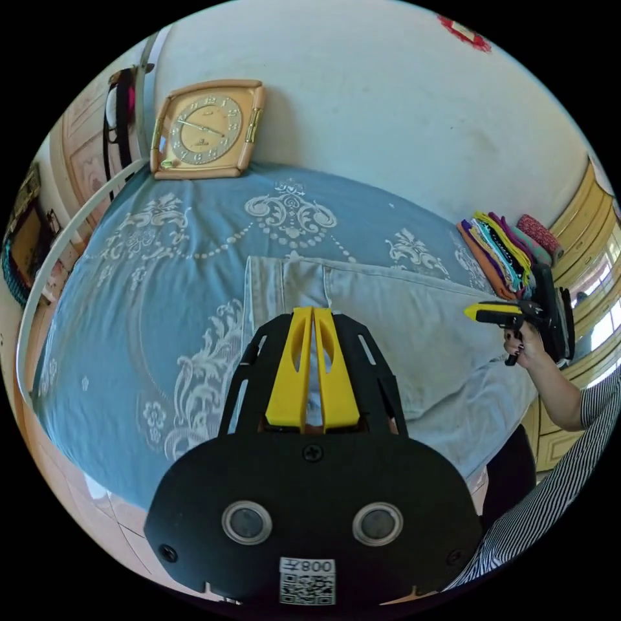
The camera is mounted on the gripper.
Q1. Work out which of the spot at pixel column 199, row 215 and the spot at pixel column 363, row 155 is closer to the camera.
A1. The spot at pixel column 199, row 215

Q2. How far away does the spot at pixel column 444, row 337 sit from the point where this was shot? (Unit: inches)
A2. 15.9 in

Q3. Depth-wise, which is further back, the spot at pixel column 414, row 314 or the spot at pixel column 164, row 351?
A3. The spot at pixel column 414, row 314

Q4. Need depth of the spot at pixel column 213, row 391 from the camera. (Unit: inches)
A4. 10.0 in

